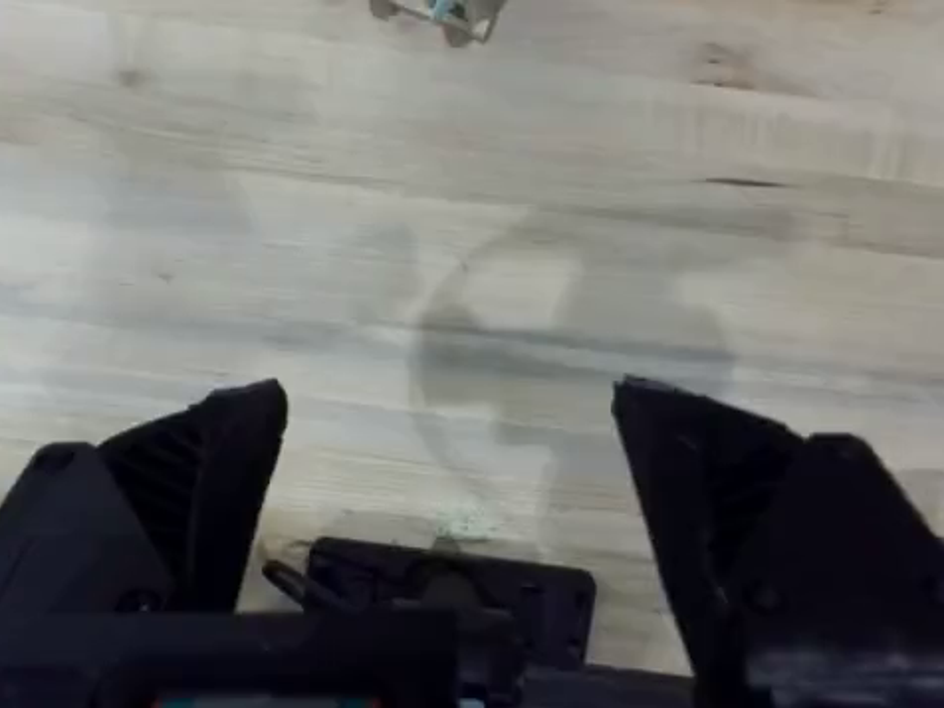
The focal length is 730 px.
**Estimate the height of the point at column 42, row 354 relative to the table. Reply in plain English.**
Measured up from the table, the point at column 42, row 354 is at 0.0 cm.

